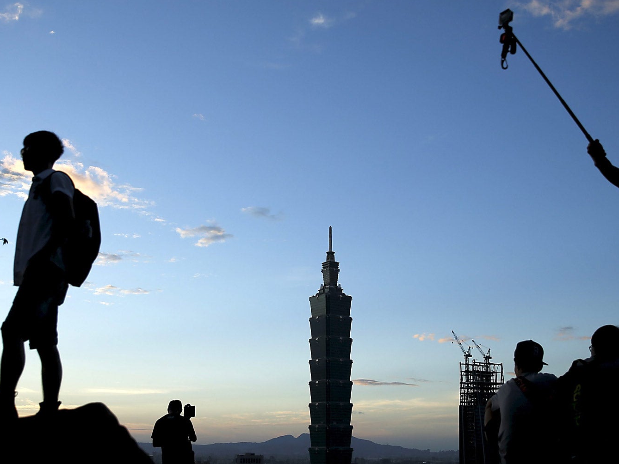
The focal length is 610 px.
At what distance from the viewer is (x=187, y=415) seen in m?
9.65

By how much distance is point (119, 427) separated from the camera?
16.3ft

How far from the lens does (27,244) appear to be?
4.75 metres

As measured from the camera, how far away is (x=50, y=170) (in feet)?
16.4

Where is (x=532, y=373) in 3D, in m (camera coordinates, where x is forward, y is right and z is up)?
(5.01, 1.84, -1.17)

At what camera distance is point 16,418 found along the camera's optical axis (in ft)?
15.0

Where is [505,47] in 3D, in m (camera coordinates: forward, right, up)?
(5.81, 1.86, 1.74)

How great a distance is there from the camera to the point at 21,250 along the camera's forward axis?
15.7 feet

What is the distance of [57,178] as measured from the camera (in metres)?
4.89

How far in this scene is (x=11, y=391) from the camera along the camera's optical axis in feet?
15.1

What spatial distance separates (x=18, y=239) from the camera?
485cm
